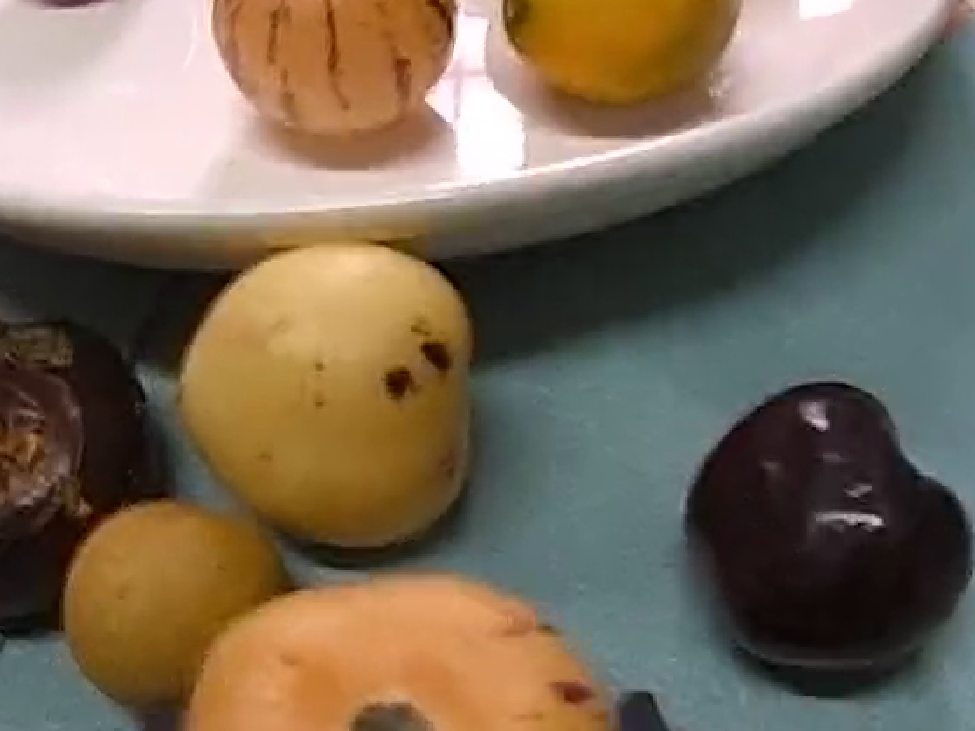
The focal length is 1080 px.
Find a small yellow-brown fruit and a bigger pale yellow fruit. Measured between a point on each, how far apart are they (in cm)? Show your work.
Small yellow-brown fruit: at (165, 598), depth ≈ 12.2 cm
Bigger pale yellow fruit: at (331, 397), depth ≈ 12.3 cm
Offset across the image ≈ 3.0 cm
Depth offset = 12.3 − 12.2 = 0.1 cm
Straight-line distance = √(offset across the image² + depth offset²) = √(3.0² + 0.1²) = 3.0 cm
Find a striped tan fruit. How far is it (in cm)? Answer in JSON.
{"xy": [334, 21], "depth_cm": 15.9}
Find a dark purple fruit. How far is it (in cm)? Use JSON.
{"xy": [829, 537], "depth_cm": 11.5}
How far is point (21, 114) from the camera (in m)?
0.202
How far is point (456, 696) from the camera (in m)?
0.103
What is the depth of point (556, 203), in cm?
13.6
